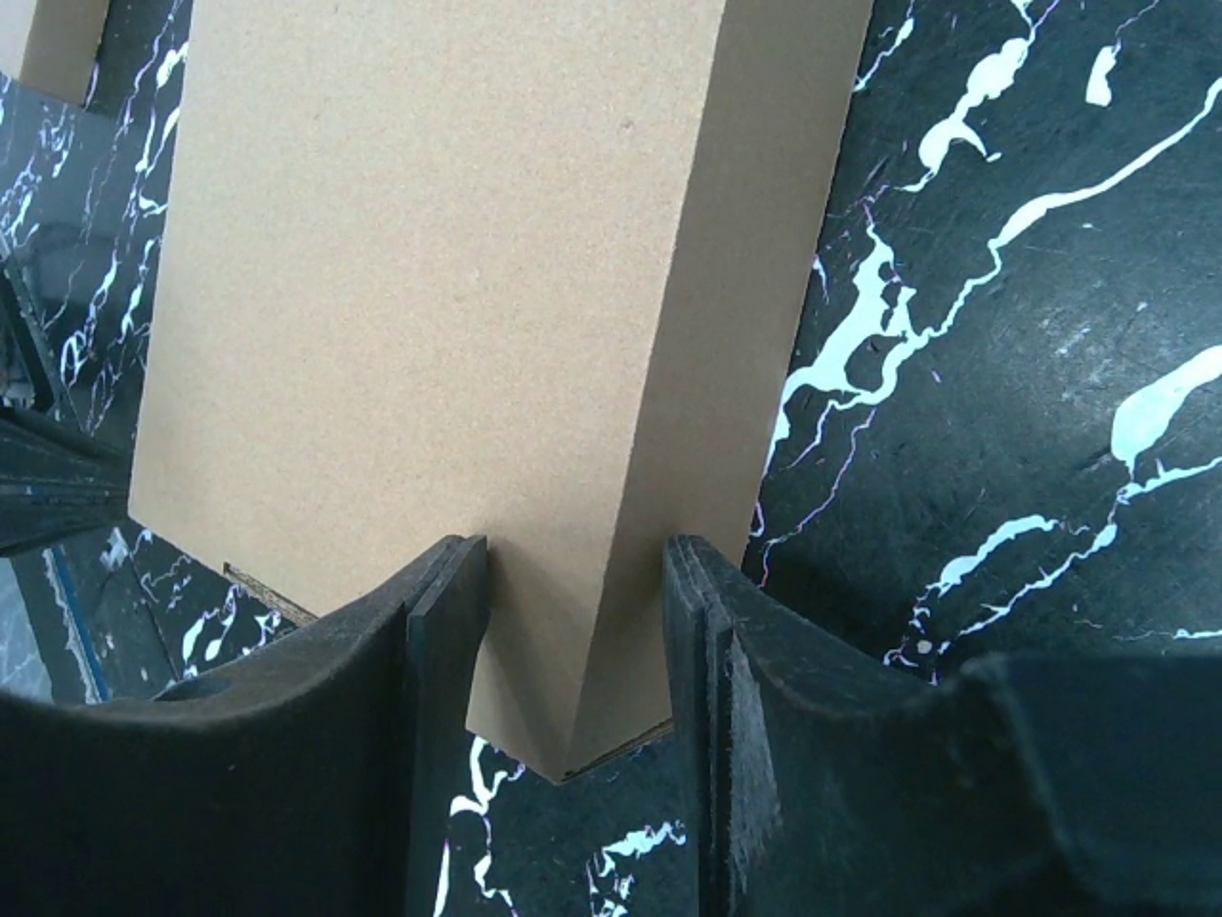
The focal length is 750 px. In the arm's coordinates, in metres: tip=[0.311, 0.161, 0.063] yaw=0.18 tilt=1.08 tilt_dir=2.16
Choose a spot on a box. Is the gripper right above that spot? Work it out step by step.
Box: pixel (489, 247)
Going straight down, the gripper lands at: (571, 550)
Error right in the image ≈ -0.010 m
Error up in the image ≈ 0.060 m
Image right, in the arm's axes = (cos(yaw), sin(yaw)) = (cos(0.18), sin(0.18)) = (0.984, 0.179)
Image up, in the arm's axes = (-sin(yaw), cos(yaw)) = (-0.179, 0.984)
Move = error right × image right + error up × image up = -0.010 × (0.984, 0.179) + 0.060 × (-0.179, 0.984) = (-0.021, 0.057) m
New position = tip + move = (0.311, 0.161) + (-0.021, 0.057) = (0.290, 0.218) m
Length of the move = √((-0.021)² + 0.057²) = 0.061 m
Lined up (within 0.02 m)? 0.061 ≥ 0.02, so no
